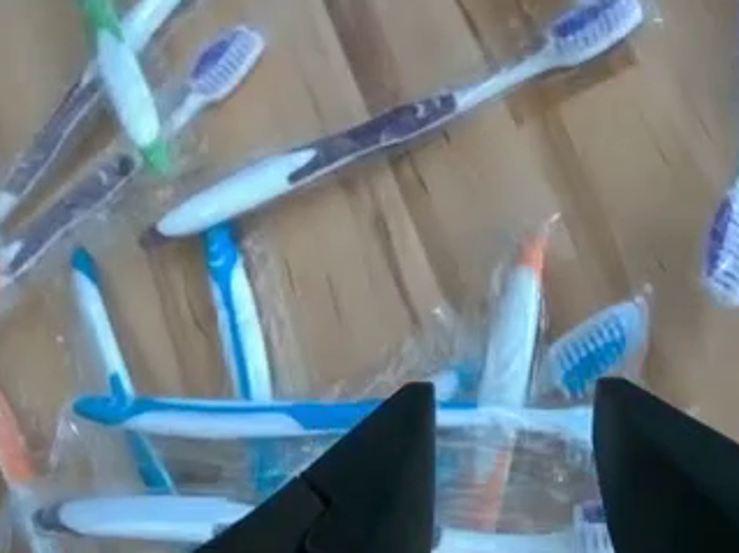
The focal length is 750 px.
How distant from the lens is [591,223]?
0.221m

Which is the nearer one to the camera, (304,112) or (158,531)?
(158,531)

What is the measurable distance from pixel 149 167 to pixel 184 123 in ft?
0.068

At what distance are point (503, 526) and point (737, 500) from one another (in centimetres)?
14.3

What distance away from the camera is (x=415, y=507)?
8.2 centimetres

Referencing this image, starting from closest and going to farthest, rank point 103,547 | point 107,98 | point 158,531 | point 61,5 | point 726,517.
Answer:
point 726,517
point 158,531
point 103,547
point 107,98
point 61,5

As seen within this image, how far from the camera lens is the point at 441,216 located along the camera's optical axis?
0.788 ft

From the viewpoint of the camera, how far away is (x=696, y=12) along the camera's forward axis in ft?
0.744

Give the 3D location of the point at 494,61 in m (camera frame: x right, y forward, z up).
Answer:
(0.043, 0.249, 0.072)

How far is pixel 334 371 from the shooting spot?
0.782 ft

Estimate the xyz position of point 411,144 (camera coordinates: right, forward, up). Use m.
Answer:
(0.015, 0.252, 0.044)

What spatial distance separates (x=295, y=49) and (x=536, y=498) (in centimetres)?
18.0

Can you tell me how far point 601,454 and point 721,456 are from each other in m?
0.023

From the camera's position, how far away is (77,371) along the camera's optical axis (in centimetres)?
27.3

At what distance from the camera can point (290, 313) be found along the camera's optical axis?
9.86 inches

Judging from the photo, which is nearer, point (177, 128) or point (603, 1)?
point (603, 1)

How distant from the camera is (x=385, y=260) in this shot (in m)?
0.243

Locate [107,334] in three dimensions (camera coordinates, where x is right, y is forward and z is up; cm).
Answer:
(-8.9, 27.1, -2.0)

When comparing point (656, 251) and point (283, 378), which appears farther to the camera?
point (283, 378)

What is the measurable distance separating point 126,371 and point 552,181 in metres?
0.156

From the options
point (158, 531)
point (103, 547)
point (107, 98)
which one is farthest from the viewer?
point (107, 98)

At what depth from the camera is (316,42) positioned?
27.8cm

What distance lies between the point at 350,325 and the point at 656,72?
0.125 meters
